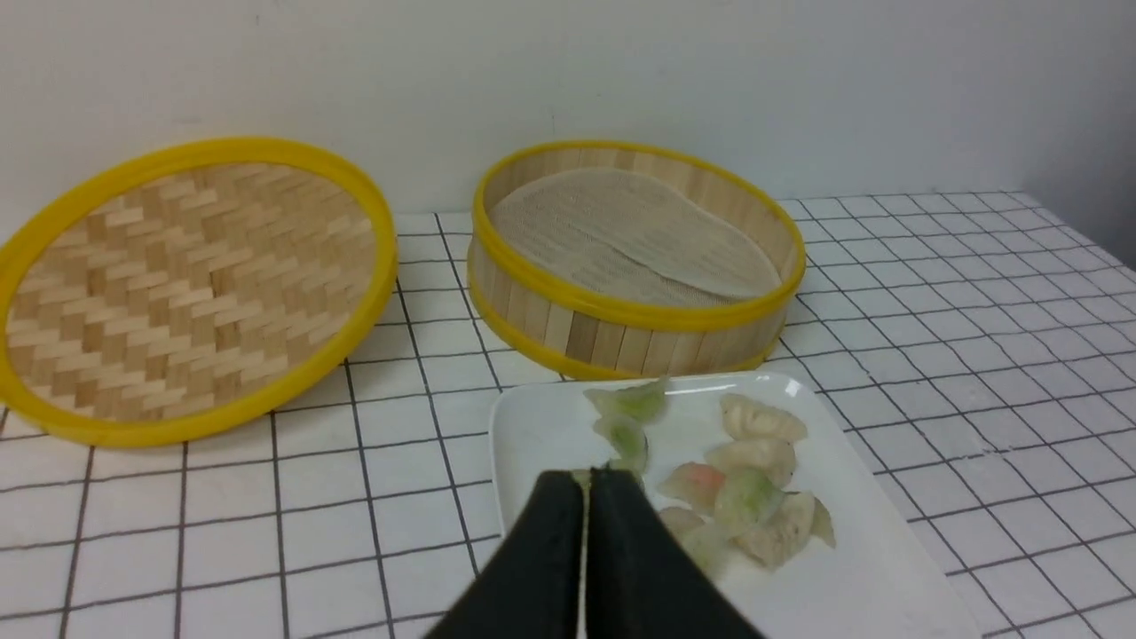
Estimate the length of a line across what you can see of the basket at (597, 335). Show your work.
Actual span: about 25.8 cm
Edges: (468, 260), (804, 260)
Apparent span = 804 - 468 = 336 px
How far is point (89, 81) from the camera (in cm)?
53.9
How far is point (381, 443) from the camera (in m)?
0.485
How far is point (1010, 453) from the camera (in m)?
0.568
